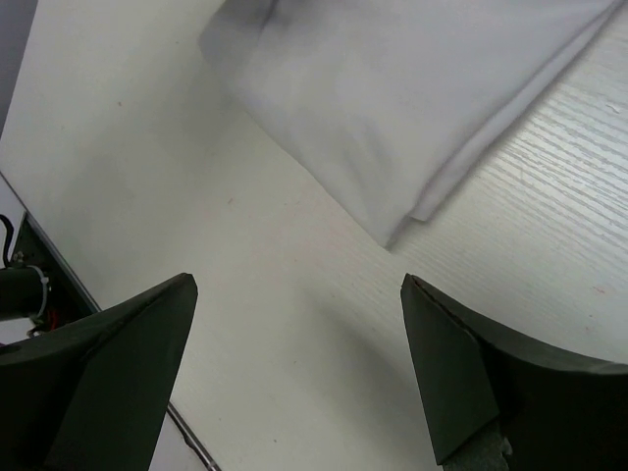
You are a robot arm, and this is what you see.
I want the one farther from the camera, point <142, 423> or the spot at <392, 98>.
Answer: the spot at <392, 98>
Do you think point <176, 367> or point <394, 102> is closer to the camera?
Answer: point <176, 367>
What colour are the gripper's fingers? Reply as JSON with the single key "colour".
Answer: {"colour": "black"}
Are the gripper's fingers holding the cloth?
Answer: No, the gripper's fingers are apart and not touching the cloth.
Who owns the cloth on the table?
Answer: I can't tell from the photo who owns the cloth.
